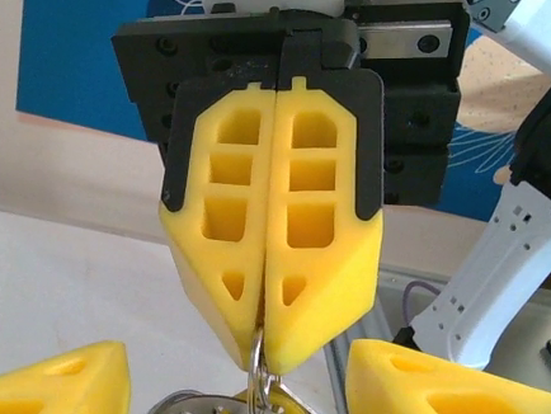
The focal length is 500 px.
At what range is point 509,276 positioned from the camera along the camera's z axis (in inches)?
17.95

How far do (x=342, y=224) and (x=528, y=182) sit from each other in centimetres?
37.7

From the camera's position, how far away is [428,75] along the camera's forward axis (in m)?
0.151

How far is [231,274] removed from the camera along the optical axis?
109 millimetres

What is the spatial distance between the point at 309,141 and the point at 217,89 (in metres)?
0.027

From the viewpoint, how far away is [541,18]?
0.870ft

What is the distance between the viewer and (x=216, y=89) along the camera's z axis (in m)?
0.126

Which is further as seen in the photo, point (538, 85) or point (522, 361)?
point (522, 361)

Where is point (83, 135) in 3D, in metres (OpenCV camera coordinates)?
(-0.276, -0.103, 0.691)

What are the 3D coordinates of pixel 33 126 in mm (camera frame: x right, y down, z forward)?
(-344, -114, 675)

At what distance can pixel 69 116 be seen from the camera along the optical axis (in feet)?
2.206

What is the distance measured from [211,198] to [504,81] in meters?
0.705

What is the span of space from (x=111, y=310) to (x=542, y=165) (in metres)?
0.482

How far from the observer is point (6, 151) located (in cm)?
69.2

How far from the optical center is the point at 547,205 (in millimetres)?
420

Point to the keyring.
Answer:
(255, 384)

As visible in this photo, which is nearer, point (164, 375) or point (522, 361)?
point (164, 375)

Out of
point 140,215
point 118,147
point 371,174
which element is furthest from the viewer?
point 140,215
